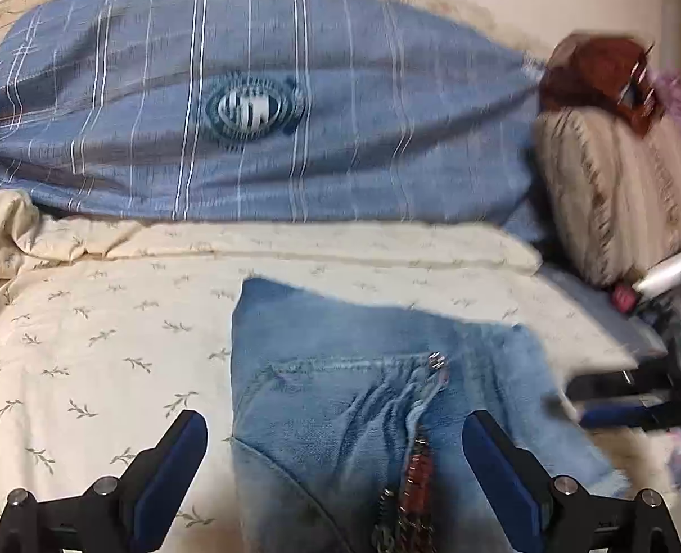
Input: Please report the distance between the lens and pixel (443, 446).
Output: Approximately 14.9 cm.
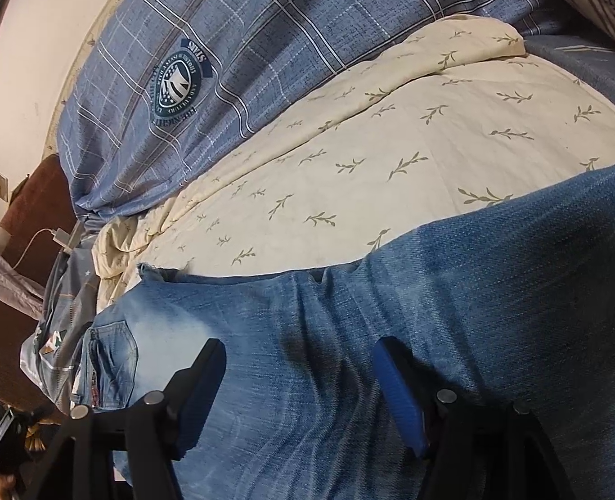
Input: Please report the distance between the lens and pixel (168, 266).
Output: Approximately 34.0 cm.
